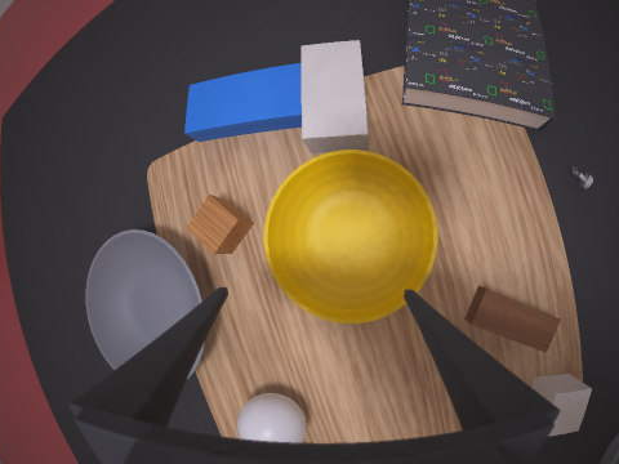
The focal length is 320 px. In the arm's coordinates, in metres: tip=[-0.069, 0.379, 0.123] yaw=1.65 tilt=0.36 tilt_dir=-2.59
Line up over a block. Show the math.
Block: at (219, 226)
Spot straight below the gripper: (339, 274)
Error right in the image ≈ -0.089 m
Error up in the image ≈ 0.036 m
Image right, in the arm's axes = (cos(yaw), sin(yaw)) = (cos(1.65), sin(1.65)) = (-0.079, 0.997)
Image up, in the arm's axes = (-sin(yaw), cos(yaw)) = (-0.997, -0.079)
Move = error right · image right + error up · image up = -0.089 · (-0.079, 0.997) + 0.036 · (-0.997, -0.079) = (-0.029, -0.092) m
New position = tip + move = (-0.069, 0.379) + (-0.029, -0.092) = (-0.098, 0.287) m
Length of the move = √((-0.029)² + (-0.092)²) = 0.096 m
Lined up before the move (within 0.02 m)? 0.096 ≥ 0.02, so no
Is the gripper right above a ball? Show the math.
Ball: at (271, 419)
Spot straight below the gripper: (339, 274)
Error right in the image ≈ -0.044 m
Error up in the image ≈ -0.108 m
Image right, in the arm's axes = (cos(yaw), sin(yaw)) = (cos(1.65), sin(1.65)) = (-0.079, 0.997)
Image up, in the arm's axes = (-sin(yaw), cos(yaw)) = (-0.997, -0.079)
Move = error right · image right + error up · image up = -0.044 · (-0.079, 0.997) + (-0.108) · (-0.997, -0.079) = (0.111, -0.035) m
New position = tip + move = (-0.069, 0.379) + (0.111, -0.035) = (0.042, 0.344) m
Length of the move = √(0.111² + (-0.035)²) = 0.116 m
Lined up (within 0.02 m)? 0.116 ≥ 0.02, so no
